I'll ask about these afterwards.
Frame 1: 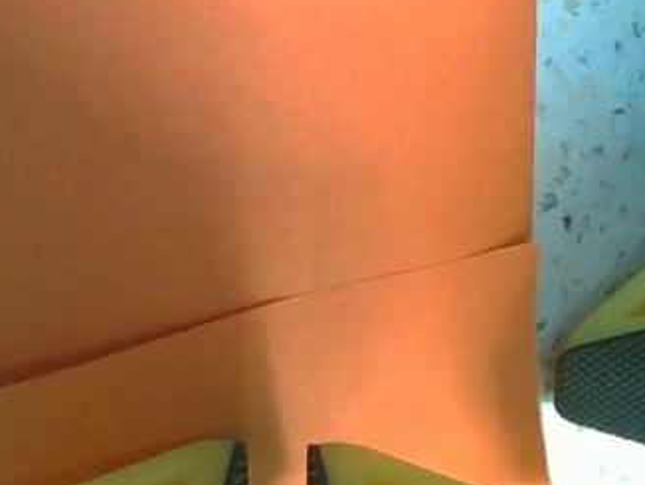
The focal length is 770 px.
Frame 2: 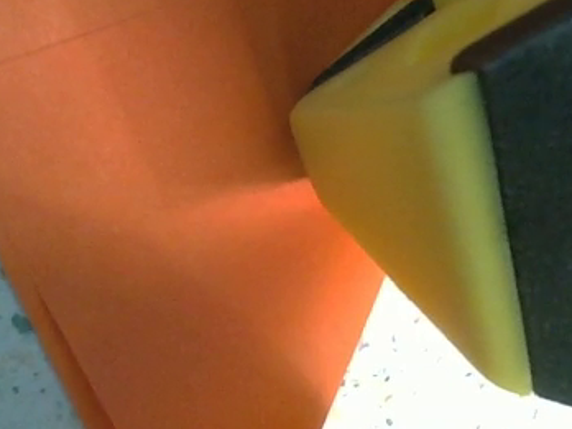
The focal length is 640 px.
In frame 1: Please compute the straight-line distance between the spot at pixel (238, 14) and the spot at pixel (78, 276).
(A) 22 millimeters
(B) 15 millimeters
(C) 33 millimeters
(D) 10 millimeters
(C) 33 millimeters

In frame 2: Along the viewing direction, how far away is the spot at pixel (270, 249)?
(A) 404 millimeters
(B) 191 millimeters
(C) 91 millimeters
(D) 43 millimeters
(C) 91 millimeters

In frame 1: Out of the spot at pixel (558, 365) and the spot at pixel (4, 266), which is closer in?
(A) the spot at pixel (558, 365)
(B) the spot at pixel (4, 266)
(B) the spot at pixel (4, 266)

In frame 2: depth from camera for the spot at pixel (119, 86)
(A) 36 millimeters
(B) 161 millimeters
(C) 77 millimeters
(C) 77 millimeters

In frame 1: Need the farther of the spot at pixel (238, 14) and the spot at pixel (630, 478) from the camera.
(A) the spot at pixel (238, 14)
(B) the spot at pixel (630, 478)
(B) the spot at pixel (630, 478)

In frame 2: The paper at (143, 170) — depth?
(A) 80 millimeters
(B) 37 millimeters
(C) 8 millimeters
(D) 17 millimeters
(A) 80 millimeters

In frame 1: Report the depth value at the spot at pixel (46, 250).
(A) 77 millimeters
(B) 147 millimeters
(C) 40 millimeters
(A) 77 millimeters

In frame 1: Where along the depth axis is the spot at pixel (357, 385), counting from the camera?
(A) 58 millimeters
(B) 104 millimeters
(B) 104 millimeters

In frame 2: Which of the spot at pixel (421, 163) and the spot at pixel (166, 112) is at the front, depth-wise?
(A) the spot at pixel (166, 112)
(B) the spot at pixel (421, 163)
(B) the spot at pixel (421, 163)

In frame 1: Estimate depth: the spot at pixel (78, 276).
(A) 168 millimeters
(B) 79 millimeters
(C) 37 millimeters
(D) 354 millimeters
(B) 79 millimeters

